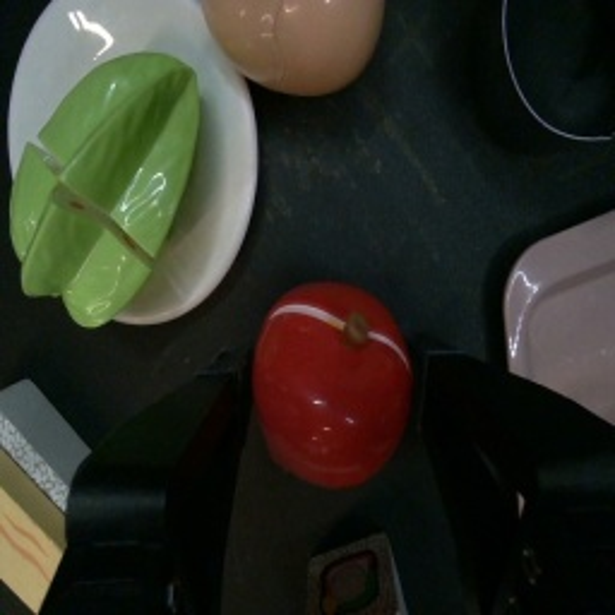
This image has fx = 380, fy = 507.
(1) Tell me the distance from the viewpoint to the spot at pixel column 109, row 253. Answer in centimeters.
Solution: Roughly 12.7cm.
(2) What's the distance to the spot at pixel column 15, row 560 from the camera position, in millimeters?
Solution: Roughly 149mm.
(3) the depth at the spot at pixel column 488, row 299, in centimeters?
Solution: Roughly 15.8cm.
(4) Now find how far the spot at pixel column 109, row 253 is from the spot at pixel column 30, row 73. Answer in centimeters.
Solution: Roughly 7.4cm.
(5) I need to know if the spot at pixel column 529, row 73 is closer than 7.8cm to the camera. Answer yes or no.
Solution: No.
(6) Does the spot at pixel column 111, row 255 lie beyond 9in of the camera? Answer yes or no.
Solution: No.
